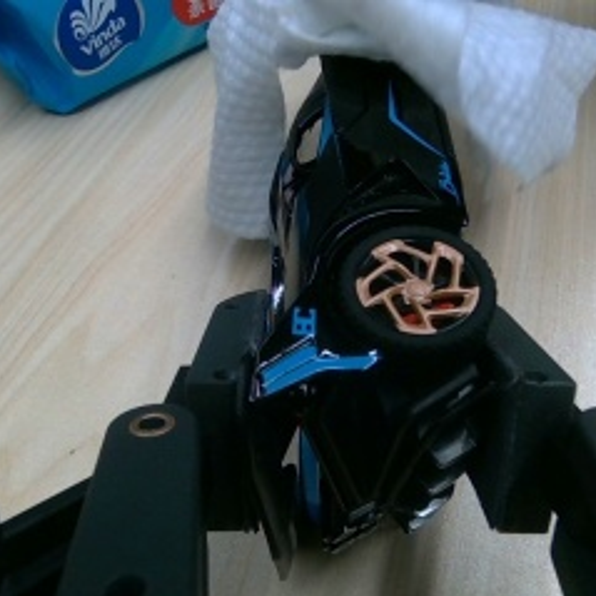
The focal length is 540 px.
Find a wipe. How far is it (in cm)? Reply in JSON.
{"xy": [73, 46], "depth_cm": 20.0}
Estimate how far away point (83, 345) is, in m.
0.153
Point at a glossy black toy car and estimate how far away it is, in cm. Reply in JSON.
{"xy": [382, 290], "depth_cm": 7.3}
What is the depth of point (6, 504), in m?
0.127
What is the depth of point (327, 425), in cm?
7.5
